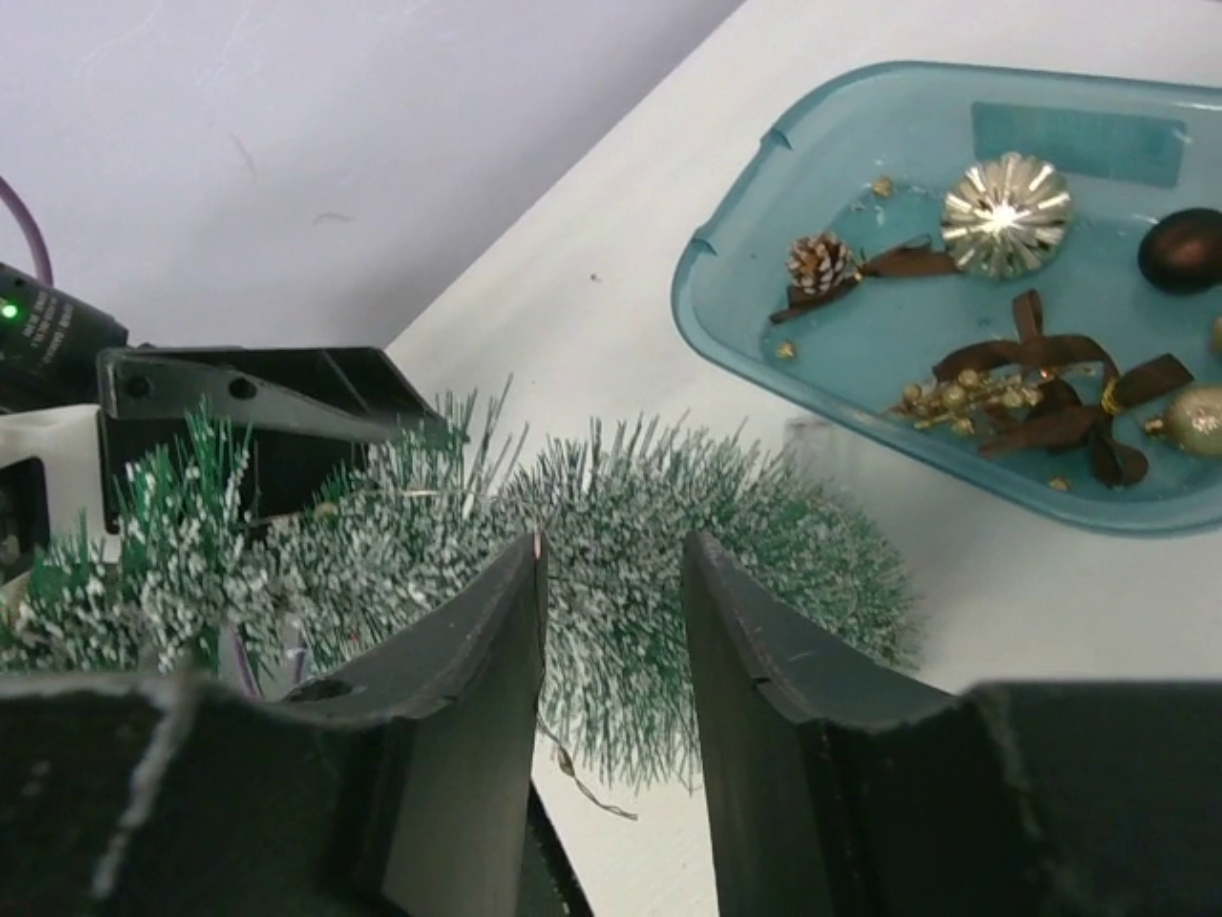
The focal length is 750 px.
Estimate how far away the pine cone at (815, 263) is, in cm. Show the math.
True span ≈ 4.3 cm
Edge pixels: (792, 275), (848, 247)
Span in the image = √((848 − 792)² + (275 − 247)²) = 63 px
Depth = focal length × true span / span in the image = 750 × 4.3 / 63 = 51.2 cm
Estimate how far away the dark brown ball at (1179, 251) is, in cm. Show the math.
True span ≈ 4.5 cm
Edge pixels: (1179, 211), (1179, 293)
Span in the image = 293 − 211 = 82 px
Depth = focal length × true span / span in the image = 750 × 4.5 / 82 = 41.2 cm
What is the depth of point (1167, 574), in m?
0.39
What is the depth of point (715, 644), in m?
0.11
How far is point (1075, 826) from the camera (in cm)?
3.0
